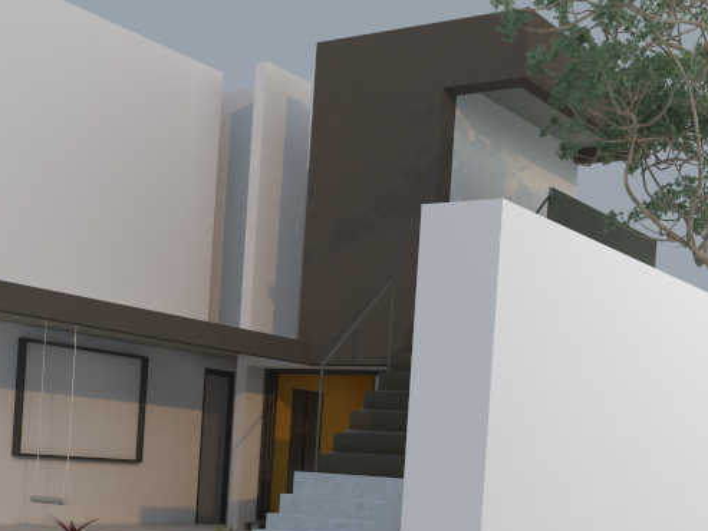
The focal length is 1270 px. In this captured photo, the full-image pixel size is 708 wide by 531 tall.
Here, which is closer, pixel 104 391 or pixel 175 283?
pixel 104 391

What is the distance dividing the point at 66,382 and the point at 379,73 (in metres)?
4.97

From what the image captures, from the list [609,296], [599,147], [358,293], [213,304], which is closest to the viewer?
[609,296]

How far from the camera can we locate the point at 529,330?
6.95 metres

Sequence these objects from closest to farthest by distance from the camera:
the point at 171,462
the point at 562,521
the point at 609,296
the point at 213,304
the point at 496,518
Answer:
1. the point at 496,518
2. the point at 562,521
3. the point at 609,296
4. the point at 171,462
5. the point at 213,304

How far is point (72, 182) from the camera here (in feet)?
47.8

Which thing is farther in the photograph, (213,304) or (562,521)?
(213,304)

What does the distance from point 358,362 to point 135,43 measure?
4.64m

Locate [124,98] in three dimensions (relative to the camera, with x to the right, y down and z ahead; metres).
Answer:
(-2.69, -1.93, 15.34)

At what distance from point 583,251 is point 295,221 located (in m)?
9.37

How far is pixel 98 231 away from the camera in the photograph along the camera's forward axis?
14861 mm

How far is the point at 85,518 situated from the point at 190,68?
576 cm

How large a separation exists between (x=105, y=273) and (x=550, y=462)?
28.9 feet

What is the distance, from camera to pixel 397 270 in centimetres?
1436

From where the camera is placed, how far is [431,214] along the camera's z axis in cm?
694

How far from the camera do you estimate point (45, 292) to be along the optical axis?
11.5 m

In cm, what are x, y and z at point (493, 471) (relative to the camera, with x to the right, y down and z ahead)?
(73, 107, 657)

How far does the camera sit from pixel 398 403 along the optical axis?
41.5ft

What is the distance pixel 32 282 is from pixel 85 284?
0.80m

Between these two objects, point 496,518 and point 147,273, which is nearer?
point 496,518

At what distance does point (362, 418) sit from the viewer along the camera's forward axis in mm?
12566

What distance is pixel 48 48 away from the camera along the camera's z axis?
14394mm

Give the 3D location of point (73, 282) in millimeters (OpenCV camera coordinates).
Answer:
(-3172, 185, 14492)
